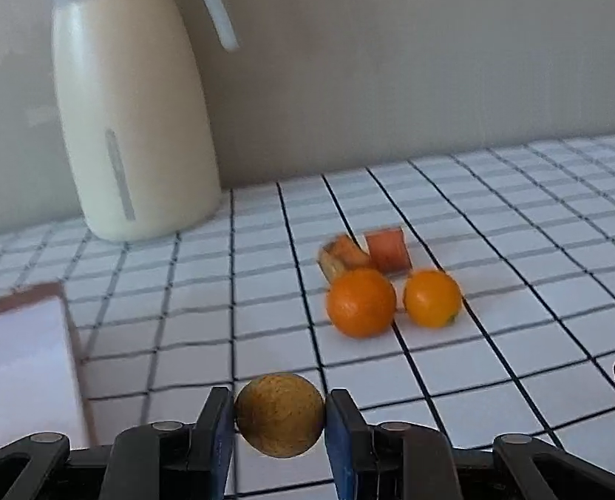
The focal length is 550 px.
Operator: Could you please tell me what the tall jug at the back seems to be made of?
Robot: It seems to be plastic.
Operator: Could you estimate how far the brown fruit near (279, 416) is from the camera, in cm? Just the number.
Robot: 14.0
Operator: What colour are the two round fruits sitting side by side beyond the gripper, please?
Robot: Bright orange.
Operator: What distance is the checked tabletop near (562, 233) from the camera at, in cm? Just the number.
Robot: 40.0
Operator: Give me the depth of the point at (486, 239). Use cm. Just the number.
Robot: 40.8
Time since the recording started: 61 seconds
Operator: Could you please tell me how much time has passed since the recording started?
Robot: 61 seconds have passed since the recording started.
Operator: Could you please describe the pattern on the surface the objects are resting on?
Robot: It has a grid of dark lines on a pale background.
